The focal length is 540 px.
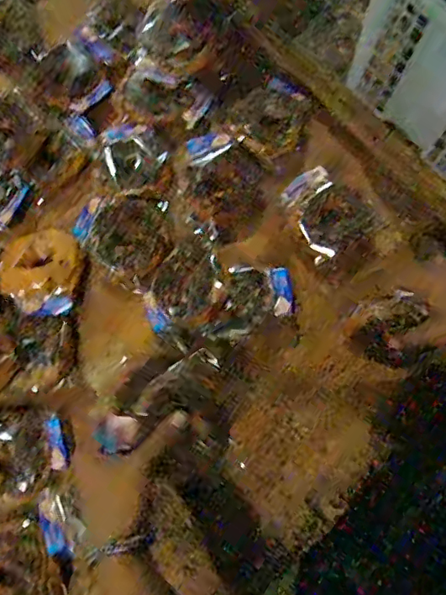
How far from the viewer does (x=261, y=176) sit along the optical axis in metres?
0.621

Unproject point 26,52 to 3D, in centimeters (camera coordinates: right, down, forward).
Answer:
(-24.6, -30.7, 66.8)

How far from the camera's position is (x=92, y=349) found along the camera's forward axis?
1.930ft

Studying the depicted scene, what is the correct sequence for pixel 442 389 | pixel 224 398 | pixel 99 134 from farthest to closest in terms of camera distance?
pixel 99 134, pixel 224 398, pixel 442 389

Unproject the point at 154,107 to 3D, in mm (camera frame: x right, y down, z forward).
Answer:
(-84, -233, 653)

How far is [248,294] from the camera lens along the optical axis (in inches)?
22.91

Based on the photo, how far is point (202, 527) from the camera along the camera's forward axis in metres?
0.524

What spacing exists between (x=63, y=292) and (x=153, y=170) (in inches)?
6.77

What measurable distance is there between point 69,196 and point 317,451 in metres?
0.389

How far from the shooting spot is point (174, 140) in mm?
643

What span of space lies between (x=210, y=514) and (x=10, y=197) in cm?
40.8

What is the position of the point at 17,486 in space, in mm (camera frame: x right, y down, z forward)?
(-201, 184, 536)

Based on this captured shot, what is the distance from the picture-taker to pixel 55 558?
525 millimetres

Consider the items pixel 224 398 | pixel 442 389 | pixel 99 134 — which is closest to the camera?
pixel 442 389

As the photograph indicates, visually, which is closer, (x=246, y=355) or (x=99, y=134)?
(x=246, y=355)

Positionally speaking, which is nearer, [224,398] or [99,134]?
[224,398]

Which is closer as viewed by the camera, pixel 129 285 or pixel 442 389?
pixel 442 389

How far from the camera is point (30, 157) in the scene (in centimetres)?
62.9

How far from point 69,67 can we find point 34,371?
1.230 feet

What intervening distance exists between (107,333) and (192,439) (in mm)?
148

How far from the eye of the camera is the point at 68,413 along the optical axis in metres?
0.570

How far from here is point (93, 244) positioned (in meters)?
0.602

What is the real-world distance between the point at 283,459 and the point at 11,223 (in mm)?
392
